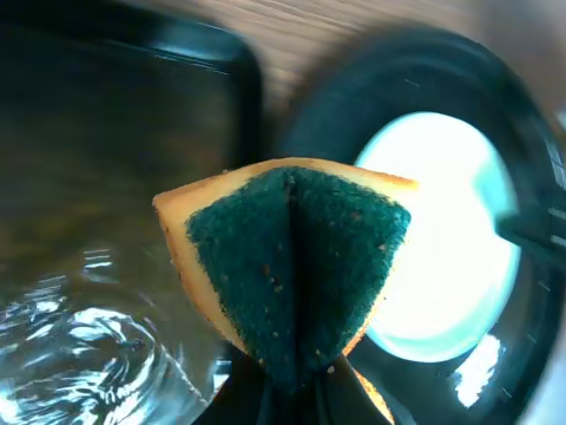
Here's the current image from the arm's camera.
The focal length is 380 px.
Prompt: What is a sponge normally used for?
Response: A sponge is normally used for wiping and scrubbing things clean.

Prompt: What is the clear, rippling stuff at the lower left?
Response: It looks like water in a dark basin.

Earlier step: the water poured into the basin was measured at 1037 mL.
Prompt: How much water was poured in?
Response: 1037 mL of water was poured into the basin.

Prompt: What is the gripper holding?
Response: It is holding a folded sponge with a dark green side and a yellow-orange side.

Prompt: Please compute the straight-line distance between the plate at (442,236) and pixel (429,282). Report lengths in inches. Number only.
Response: 1.6

